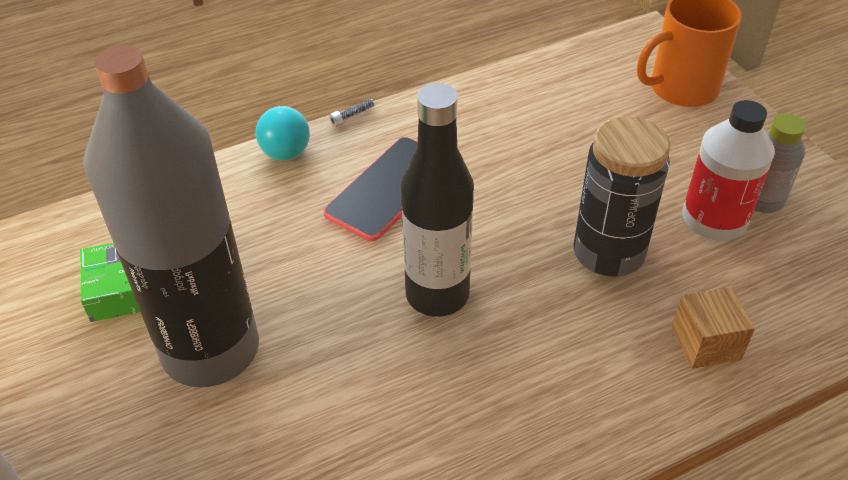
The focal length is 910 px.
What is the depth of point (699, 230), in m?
0.888
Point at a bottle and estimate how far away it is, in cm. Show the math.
Location: (169, 224)
Opposite edges: (111, 236), (223, 193)
Apparent size = √((223 - 111)² + (236 - 193)²) = 120 px
Physical size ≈ 8.4 cm
Depth = focal length · physical size / apparent size = 910 · 8.4 / 120 = 63.7 cm
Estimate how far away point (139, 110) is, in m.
0.590
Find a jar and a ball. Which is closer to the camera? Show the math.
Jar: at (621, 195), depth ≈ 77.2 cm
Ball: at (282, 133), depth ≈ 93.0 cm
Compare the depths: 77.2 < 93.0
Closer to the camera: jar
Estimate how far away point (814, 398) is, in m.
0.773
